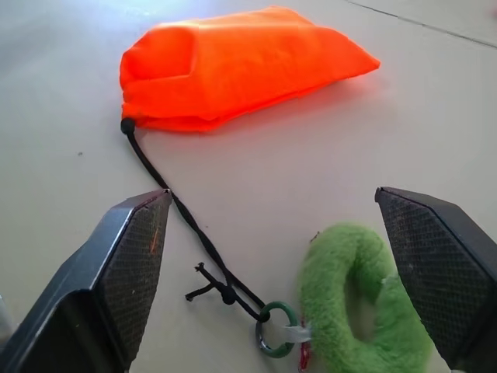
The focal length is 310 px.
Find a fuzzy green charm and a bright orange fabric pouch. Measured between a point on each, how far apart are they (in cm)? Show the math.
Fuzzy green charm: at (347, 250), depth ≈ 13.7 cm
Bright orange fabric pouch: at (196, 74), depth ≈ 20.6 cm
Gap across the image ≈ 13.0 cm
Depth gap = 20.6 - 13.7 = 6.9 cm
Distance = √(gap across the image² + depth gap²) = √(13.0² + 6.9²) = 14.7 cm
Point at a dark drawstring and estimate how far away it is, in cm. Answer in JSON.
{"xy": [230, 297], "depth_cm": 14.1}
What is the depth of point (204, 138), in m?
0.217
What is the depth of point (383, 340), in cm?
11.8
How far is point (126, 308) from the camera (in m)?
0.066
